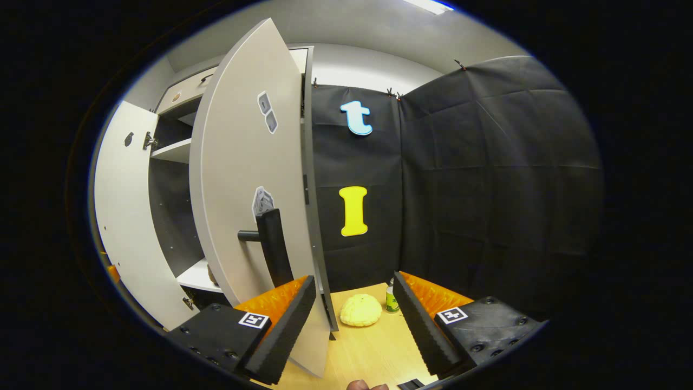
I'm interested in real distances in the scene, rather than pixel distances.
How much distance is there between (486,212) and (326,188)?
33.69 inches

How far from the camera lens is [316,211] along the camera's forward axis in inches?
13.77

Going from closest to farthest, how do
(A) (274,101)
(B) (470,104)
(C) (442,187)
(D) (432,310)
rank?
(D) (432,310) → (A) (274,101) → (B) (470,104) → (C) (442,187)

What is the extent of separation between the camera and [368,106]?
105.4cm

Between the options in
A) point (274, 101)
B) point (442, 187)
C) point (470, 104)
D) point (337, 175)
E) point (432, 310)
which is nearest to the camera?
point (432, 310)

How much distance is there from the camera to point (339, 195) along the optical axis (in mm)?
1029

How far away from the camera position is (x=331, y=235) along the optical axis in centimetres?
102.7

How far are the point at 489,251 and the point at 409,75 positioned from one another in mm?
1725

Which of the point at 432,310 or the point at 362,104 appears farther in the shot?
the point at 362,104

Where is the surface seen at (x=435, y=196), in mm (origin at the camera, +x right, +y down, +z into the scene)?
(495, -17, 898)

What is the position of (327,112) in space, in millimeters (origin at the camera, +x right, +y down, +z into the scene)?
(-128, -619, 967)

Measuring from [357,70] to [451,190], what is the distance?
1233 millimetres

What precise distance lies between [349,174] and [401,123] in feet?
1.966

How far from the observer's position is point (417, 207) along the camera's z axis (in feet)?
3.425

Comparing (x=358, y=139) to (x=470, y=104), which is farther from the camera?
(x=358, y=139)

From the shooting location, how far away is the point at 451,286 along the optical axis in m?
0.732

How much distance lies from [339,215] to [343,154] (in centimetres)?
42.0

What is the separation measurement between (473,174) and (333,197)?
0.771 m

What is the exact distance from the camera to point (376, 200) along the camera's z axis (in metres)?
1.106

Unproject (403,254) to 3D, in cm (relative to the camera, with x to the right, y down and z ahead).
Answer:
(41.0, 46.3, 116.7)

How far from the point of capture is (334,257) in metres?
1.041

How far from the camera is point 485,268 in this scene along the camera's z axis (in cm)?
55.5

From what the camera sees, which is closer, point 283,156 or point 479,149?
point 283,156
